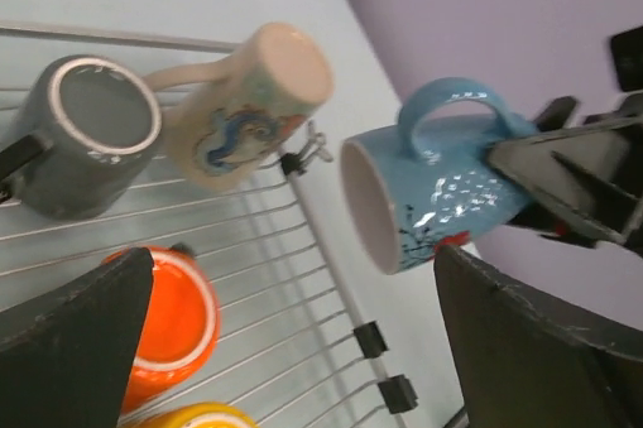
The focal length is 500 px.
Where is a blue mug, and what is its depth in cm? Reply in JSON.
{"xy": [423, 191], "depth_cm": 24.6}
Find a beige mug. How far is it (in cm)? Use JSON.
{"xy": [263, 90], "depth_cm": 35.7}
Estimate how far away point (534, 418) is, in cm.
8.8
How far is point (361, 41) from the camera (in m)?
0.869
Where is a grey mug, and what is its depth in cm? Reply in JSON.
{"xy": [81, 138], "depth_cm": 29.0}
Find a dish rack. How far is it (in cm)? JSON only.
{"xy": [297, 361], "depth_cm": 47.7}
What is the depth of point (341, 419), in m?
0.482
